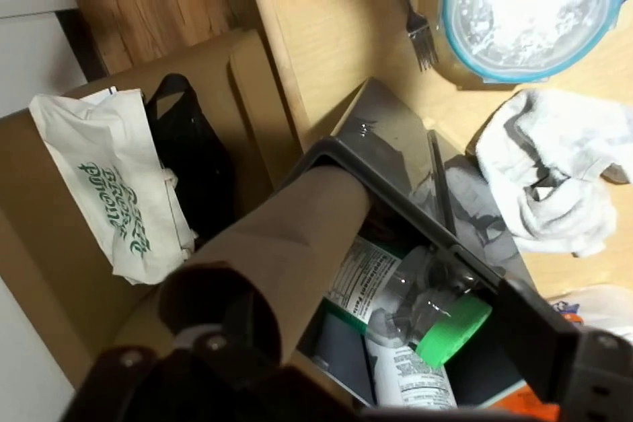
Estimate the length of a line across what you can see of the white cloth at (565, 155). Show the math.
Actual size ≈ 18.6 cm
Opposite edges: (545, 252), (578, 95)
Apparent size = √((578 - 545)² + (252 - 95)²) = 160 px
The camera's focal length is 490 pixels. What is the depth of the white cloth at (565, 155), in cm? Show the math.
Distance = focal length · actual size / apparent size = 490 · 18.6 / 160 = 57.0 cm
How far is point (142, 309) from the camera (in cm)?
121.1
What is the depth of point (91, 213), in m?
1.160
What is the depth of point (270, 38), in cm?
60.5
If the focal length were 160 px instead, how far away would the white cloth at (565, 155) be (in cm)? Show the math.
Distance = focal length · actual size / apparent size = 160 · 18.6 / 160 = 18.6 cm
